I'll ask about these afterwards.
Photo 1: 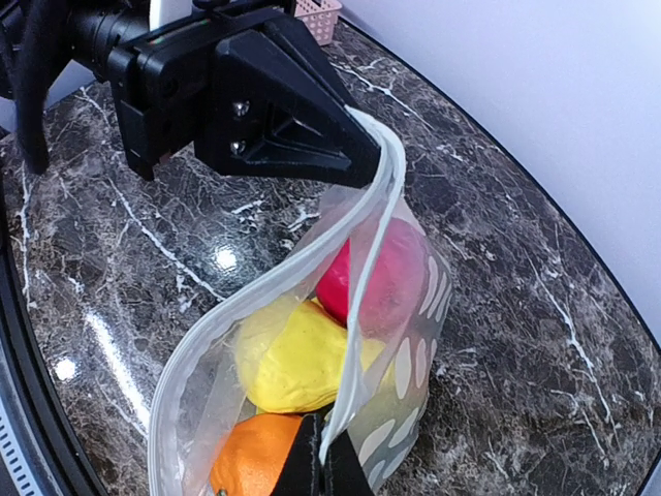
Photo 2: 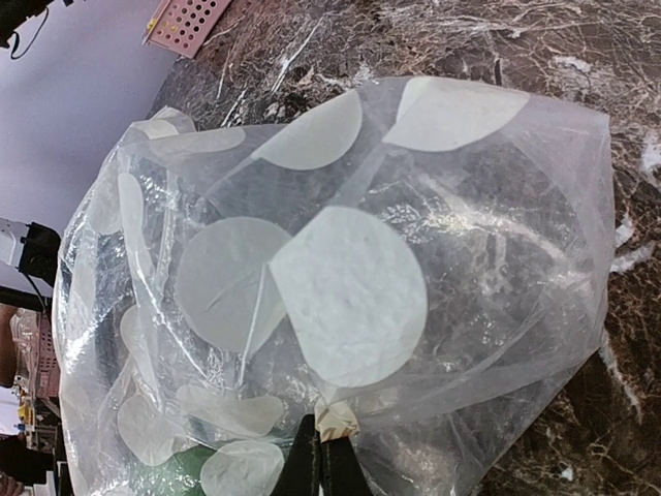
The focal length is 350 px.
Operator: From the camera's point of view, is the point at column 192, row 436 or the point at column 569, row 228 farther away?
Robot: It would be the point at column 192, row 436.
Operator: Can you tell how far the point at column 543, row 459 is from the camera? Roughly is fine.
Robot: The depth is 78 millimeters.
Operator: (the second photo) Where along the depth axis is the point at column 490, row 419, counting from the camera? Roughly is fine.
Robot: Close to 93 millimeters.
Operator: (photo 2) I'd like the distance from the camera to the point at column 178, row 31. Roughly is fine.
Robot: 420 millimeters from the camera.
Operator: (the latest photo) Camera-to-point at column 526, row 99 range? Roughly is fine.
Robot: 107 millimeters from the camera.
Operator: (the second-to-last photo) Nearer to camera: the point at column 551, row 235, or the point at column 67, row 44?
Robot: Looks like the point at column 67, row 44.
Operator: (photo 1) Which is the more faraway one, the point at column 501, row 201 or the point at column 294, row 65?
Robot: The point at column 501, row 201 is further away.
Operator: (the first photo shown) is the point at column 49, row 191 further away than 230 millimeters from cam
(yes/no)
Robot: yes
